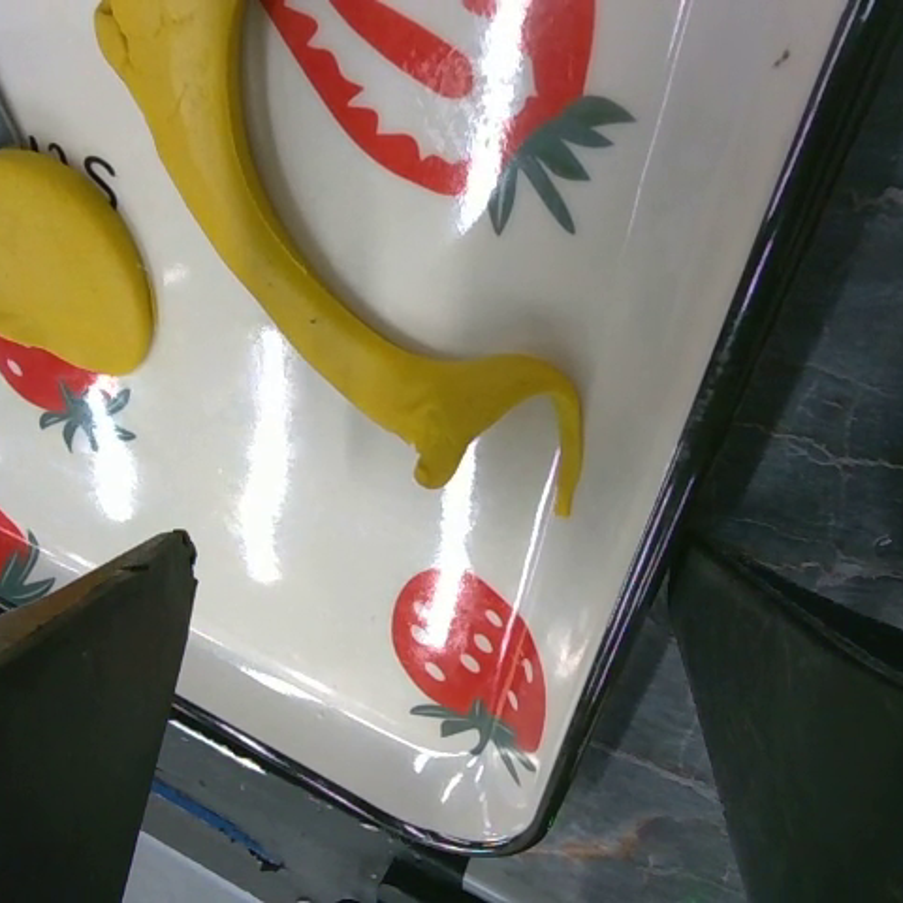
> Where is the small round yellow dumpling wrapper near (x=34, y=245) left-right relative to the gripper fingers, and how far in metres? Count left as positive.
0.085
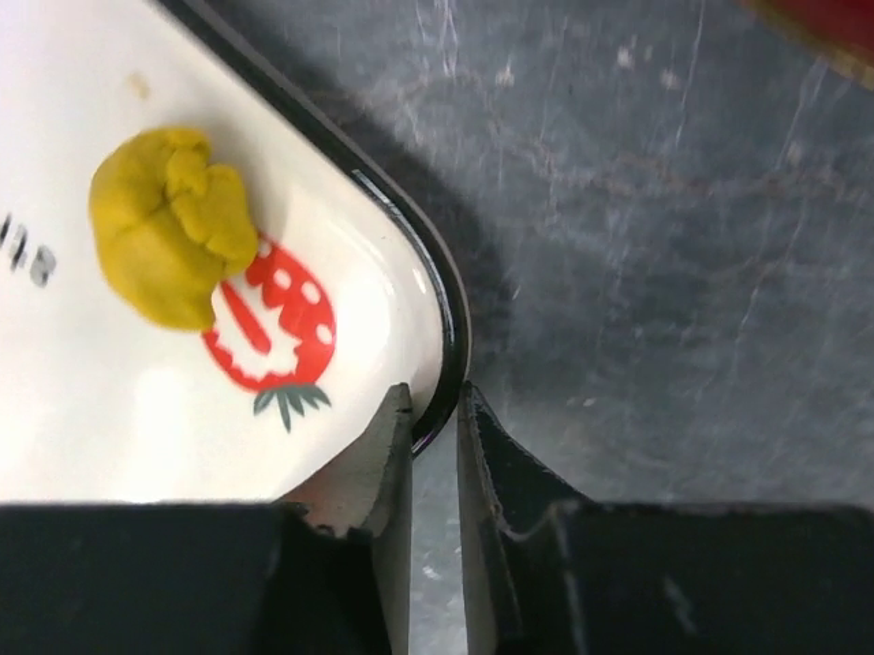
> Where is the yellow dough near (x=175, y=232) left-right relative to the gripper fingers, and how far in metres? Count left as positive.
0.064
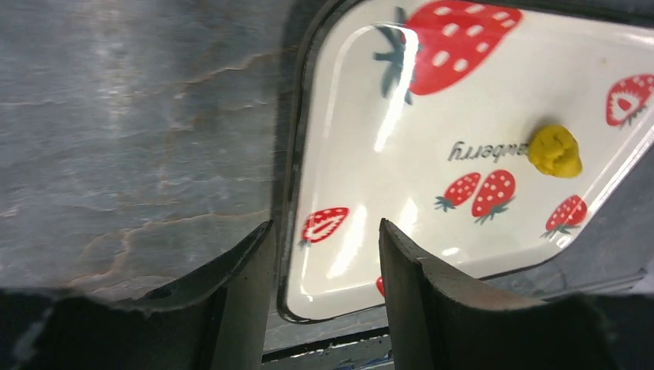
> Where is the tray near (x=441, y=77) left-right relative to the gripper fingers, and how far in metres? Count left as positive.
-0.068
